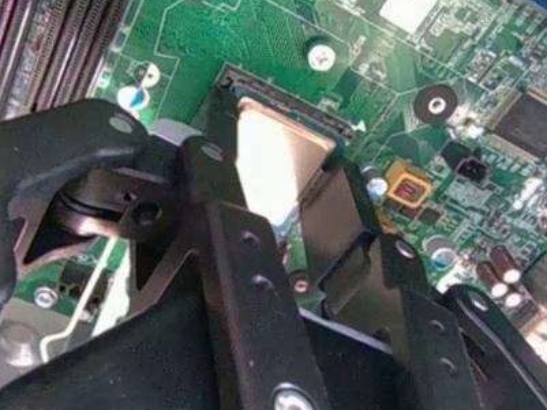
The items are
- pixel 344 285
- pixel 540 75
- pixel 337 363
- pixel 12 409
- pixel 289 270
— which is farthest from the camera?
pixel 289 270

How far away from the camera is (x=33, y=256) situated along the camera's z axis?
10.2cm

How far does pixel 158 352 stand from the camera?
71mm

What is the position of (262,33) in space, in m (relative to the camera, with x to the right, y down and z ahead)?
(-0.003, -0.045, 0.141)

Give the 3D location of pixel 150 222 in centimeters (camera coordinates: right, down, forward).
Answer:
(-2.5, 0.4, 11.1)

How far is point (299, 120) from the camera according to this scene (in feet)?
0.496

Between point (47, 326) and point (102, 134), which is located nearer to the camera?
point (102, 134)

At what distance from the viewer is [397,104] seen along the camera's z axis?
0.155m

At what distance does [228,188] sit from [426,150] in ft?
0.266

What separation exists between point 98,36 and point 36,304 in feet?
0.330

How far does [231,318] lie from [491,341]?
7.0 centimetres

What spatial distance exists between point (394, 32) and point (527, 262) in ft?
0.319

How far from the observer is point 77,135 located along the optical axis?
97 mm

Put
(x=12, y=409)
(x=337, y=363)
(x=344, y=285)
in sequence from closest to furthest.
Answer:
(x=12, y=409)
(x=337, y=363)
(x=344, y=285)

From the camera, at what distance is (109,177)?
103mm

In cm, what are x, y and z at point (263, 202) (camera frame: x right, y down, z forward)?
(-0.3, -0.1, 16.2)

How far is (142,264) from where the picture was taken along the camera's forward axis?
112 millimetres

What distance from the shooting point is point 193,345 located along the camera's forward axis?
0.075 meters

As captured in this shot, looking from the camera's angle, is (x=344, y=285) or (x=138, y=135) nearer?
(x=138, y=135)

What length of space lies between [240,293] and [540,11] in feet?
0.384

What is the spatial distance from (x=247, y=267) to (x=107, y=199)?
3.8cm

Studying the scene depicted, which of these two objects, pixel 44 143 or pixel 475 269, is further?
pixel 475 269

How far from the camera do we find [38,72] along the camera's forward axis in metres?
0.138
